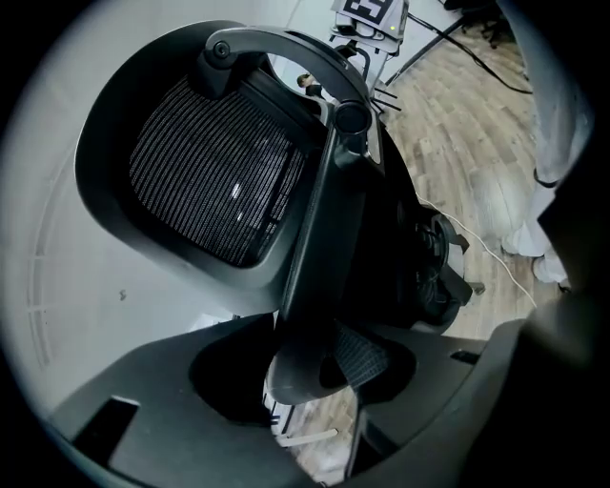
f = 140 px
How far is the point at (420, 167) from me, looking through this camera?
The point at (420, 167) sits about 0.95 meters away.

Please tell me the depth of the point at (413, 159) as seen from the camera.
1.04 meters from the camera.

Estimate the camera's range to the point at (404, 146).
It's about 1.15 meters away.

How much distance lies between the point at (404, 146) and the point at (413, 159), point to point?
My estimate is 0.26 meters.

